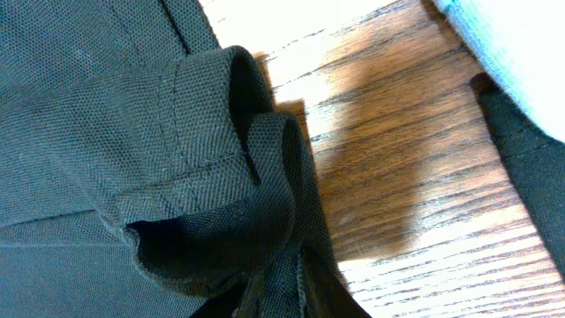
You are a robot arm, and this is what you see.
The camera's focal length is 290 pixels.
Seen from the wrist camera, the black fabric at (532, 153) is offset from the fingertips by 0.064 m to the right.
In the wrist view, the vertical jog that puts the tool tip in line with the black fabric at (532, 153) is 0.043 m up.
